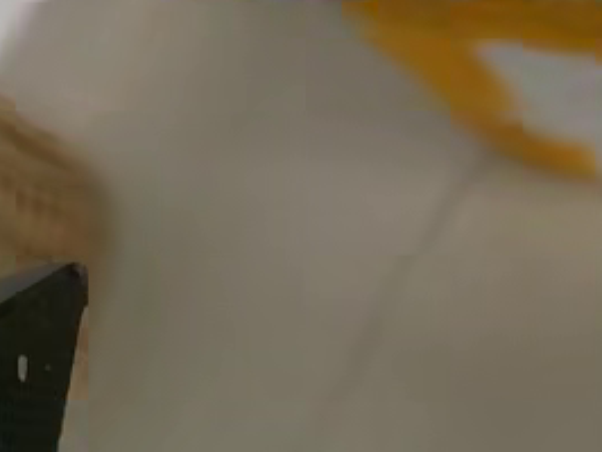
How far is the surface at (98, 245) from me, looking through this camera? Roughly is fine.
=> It's 16 inches away.
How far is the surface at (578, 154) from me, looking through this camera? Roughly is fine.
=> It's 10 inches away.
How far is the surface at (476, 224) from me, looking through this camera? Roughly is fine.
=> It's 11 inches away.
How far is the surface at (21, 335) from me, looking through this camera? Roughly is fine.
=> It's 3 inches away.
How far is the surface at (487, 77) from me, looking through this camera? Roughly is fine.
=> It's 9 inches away.
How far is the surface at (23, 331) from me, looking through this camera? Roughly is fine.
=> It's 3 inches away.
